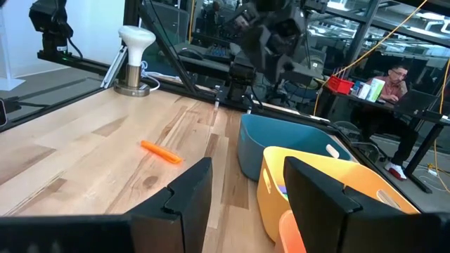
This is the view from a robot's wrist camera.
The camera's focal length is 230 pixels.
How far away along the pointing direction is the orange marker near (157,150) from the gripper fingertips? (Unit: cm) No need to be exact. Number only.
27

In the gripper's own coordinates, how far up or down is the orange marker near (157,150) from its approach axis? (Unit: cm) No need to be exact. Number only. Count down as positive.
13

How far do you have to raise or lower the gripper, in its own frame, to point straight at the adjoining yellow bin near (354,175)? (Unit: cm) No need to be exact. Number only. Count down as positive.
16

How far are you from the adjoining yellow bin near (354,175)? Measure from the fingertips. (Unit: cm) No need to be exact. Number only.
36

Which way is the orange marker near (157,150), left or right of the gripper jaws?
left

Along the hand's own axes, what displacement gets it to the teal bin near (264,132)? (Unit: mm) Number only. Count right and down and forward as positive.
(74, 133, 374)

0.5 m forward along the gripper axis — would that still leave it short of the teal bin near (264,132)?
no

